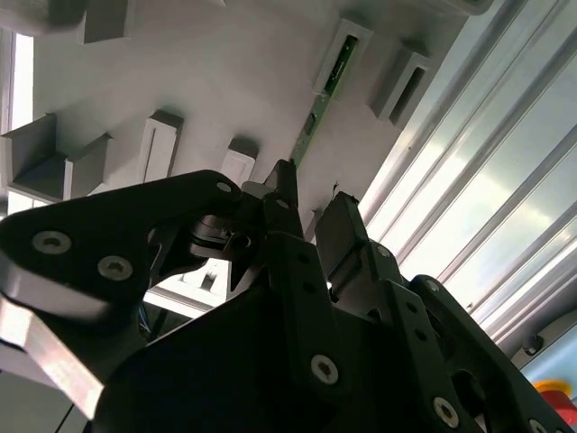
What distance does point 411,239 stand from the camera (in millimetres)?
254

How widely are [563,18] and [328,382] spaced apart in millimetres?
218

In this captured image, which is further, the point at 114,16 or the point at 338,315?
the point at 114,16

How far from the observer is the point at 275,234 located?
99 millimetres

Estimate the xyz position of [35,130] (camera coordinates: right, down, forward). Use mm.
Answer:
(-141, -47, 199)

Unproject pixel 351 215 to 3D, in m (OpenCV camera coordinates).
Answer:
(0.025, 0.001, 0.141)

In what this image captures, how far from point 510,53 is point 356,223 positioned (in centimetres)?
13.7

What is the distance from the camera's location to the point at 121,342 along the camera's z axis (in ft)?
0.221

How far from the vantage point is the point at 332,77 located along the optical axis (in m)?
0.174

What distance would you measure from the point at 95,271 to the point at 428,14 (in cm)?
18.6

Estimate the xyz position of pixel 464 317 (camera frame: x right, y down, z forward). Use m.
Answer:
(0.055, 0.032, 0.110)

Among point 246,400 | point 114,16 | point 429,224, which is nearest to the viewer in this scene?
point 246,400

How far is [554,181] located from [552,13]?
0.099 metres

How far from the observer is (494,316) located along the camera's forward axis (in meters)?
0.287

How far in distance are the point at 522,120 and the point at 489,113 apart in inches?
0.79

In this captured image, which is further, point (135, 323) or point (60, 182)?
point (60, 182)

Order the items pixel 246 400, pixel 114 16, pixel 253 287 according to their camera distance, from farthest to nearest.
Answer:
pixel 114 16 > pixel 253 287 > pixel 246 400

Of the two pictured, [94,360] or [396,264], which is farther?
[396,264]

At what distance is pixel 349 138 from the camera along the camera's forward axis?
20.9 centimetres

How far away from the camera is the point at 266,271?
0.308 feet

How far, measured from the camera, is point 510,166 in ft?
0.724

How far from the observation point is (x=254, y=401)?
2.44 inches
